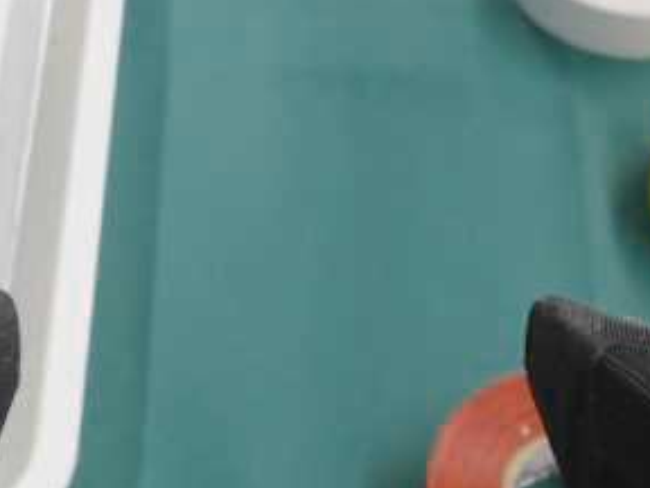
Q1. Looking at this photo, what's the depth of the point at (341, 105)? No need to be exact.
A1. Approx. 45 cm

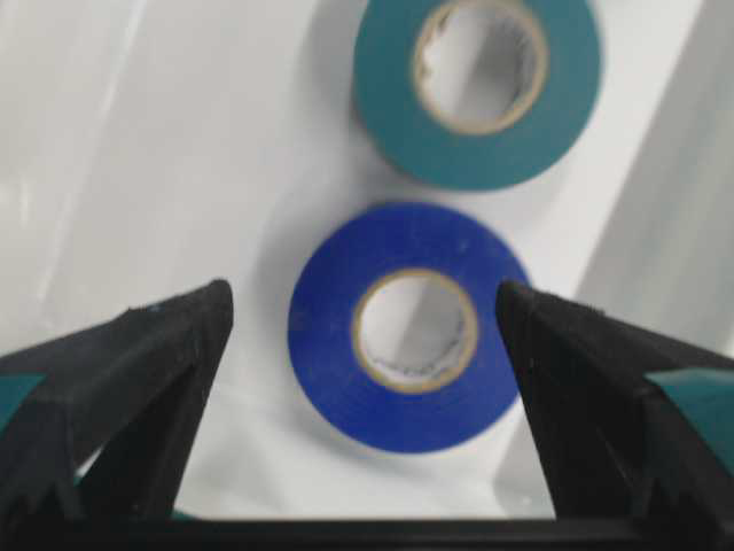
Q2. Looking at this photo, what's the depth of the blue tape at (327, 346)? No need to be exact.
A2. Approx. 21 cm

